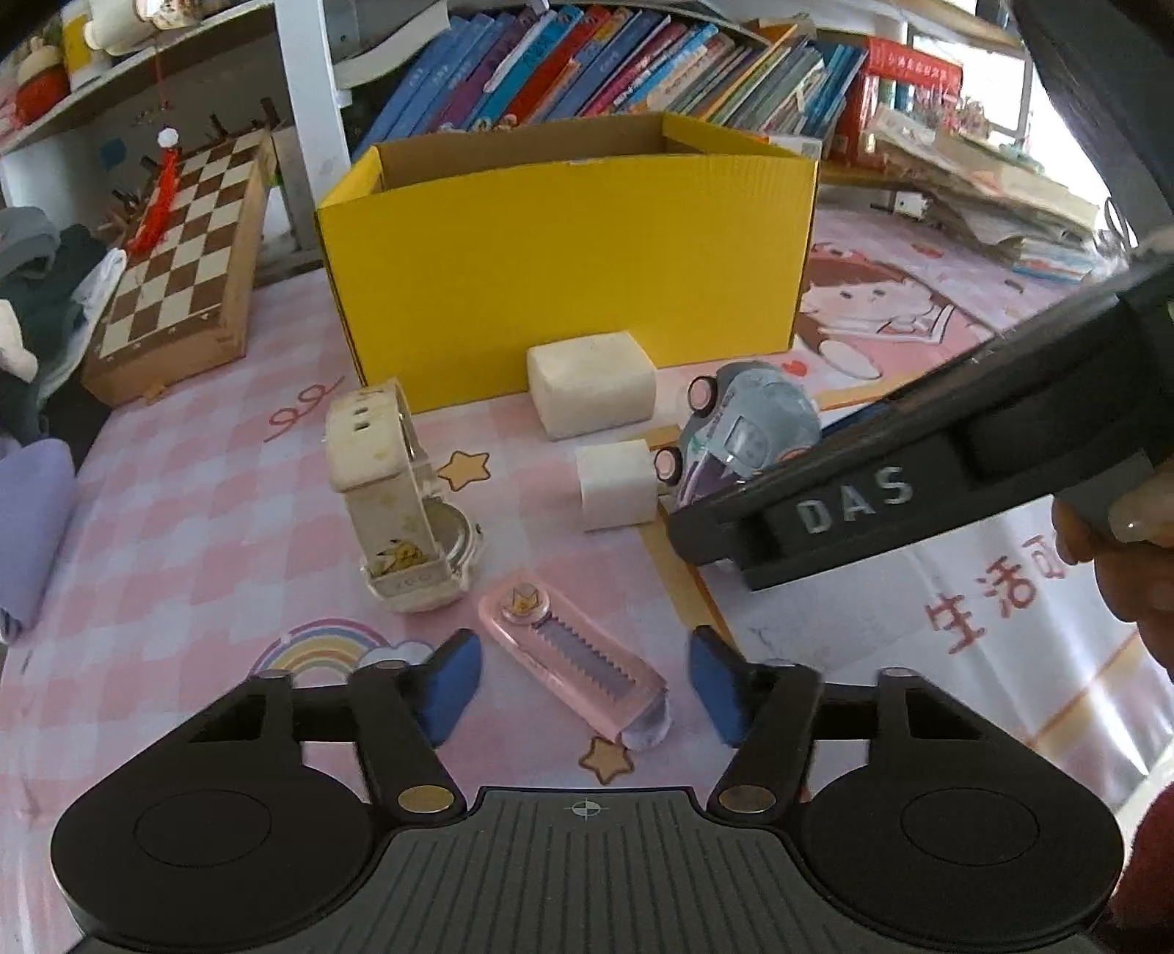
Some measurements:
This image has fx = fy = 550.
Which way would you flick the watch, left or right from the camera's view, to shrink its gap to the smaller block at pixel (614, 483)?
right
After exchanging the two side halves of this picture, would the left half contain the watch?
no
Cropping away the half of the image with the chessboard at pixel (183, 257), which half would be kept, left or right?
right
